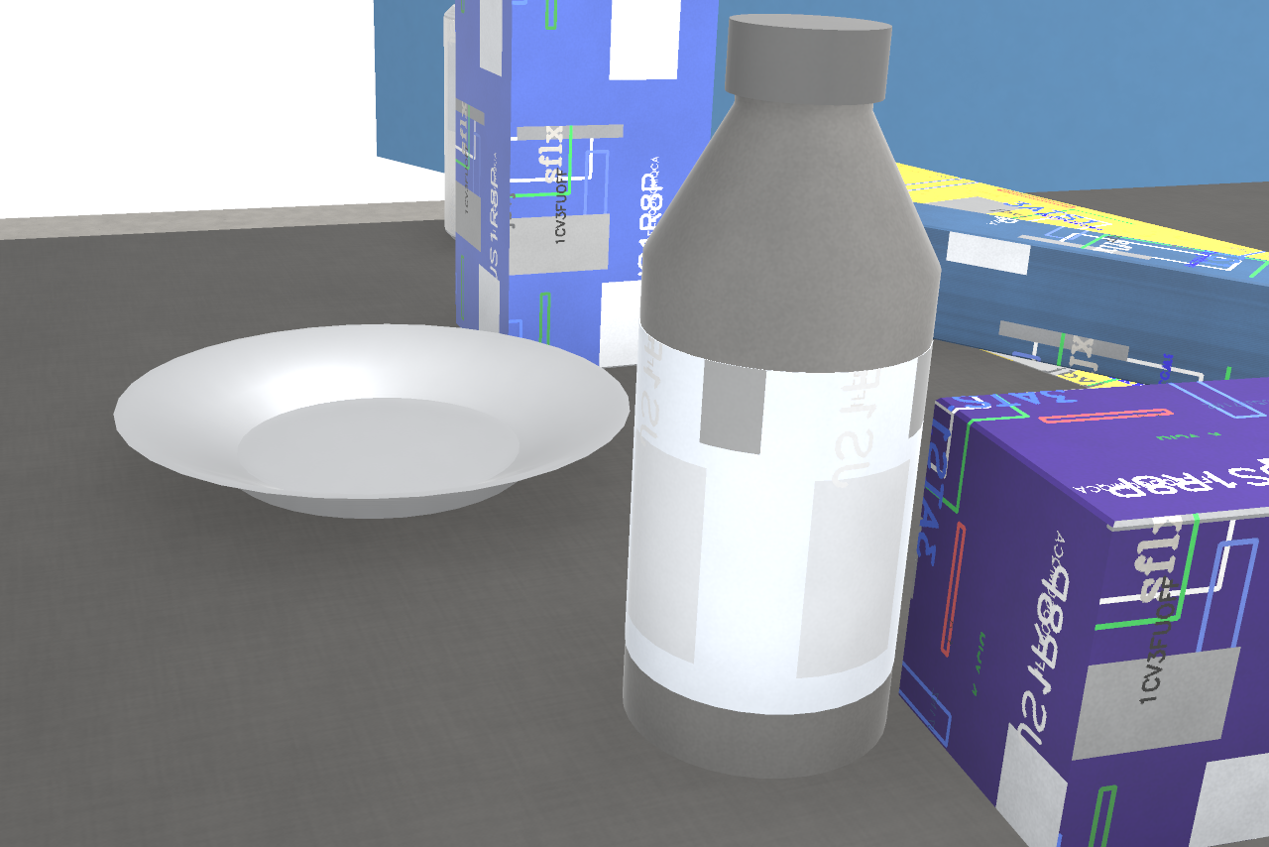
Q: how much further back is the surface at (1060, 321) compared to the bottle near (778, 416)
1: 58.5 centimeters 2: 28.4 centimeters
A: 2
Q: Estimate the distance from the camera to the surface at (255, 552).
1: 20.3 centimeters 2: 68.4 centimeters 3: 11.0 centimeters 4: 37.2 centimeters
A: 4
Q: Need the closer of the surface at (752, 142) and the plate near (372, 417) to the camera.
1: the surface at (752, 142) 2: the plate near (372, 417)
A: 1
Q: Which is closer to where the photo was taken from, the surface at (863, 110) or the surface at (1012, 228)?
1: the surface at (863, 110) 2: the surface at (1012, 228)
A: 1
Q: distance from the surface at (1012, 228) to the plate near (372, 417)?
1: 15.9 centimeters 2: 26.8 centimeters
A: 2
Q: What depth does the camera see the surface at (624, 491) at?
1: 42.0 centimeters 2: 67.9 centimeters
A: 1
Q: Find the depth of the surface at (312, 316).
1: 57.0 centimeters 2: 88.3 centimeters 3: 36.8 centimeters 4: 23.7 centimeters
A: 1
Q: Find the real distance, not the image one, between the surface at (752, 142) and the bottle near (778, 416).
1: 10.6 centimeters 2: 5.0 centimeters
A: 2
